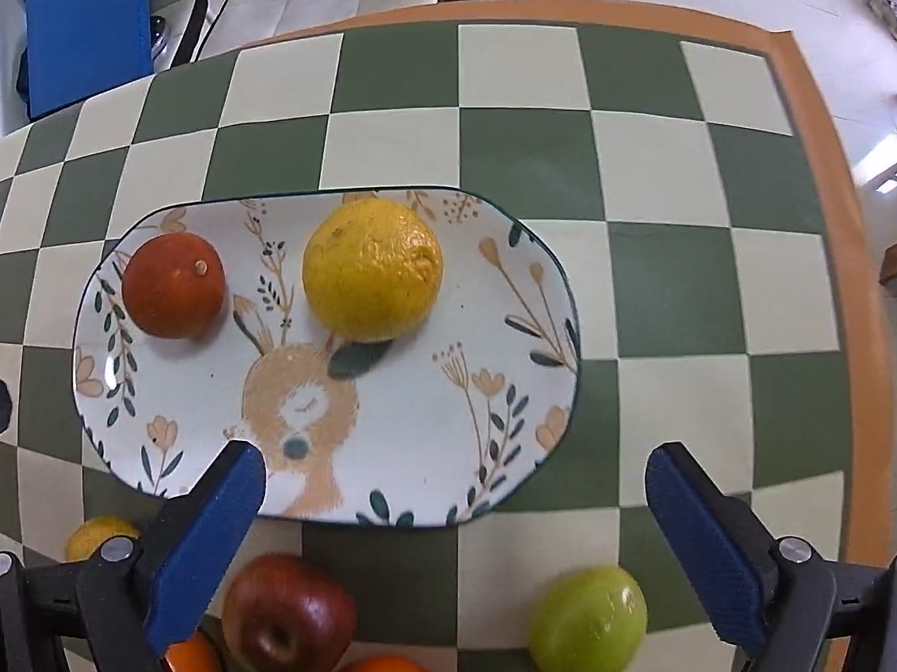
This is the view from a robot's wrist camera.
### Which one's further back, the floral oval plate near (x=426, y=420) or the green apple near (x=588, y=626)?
The floral oval plate lies farther out.

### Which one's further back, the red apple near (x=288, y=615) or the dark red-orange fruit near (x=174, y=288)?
The dark red-orange fruit lies farther out.

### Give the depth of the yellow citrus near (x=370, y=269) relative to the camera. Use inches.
Around 7.4 in.

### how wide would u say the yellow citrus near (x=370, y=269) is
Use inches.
Somewhere near 2.3 in.

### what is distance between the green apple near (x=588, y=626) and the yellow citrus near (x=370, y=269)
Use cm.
Estimated: 17.5 cm.

